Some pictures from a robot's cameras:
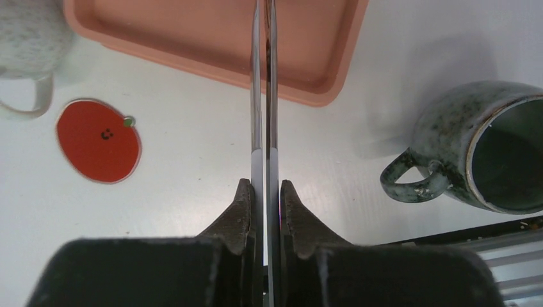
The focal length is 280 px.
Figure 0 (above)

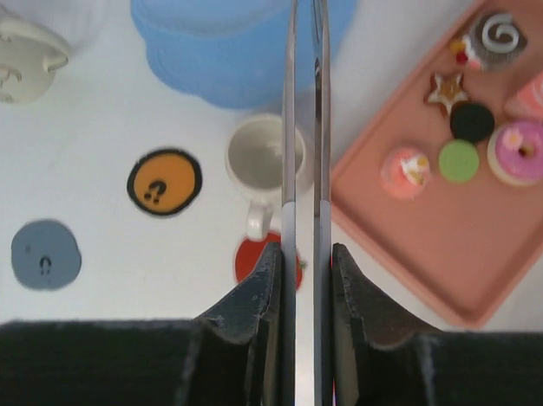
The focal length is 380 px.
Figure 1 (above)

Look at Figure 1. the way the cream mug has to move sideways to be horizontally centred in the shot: right.
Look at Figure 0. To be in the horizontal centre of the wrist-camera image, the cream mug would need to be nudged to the right.
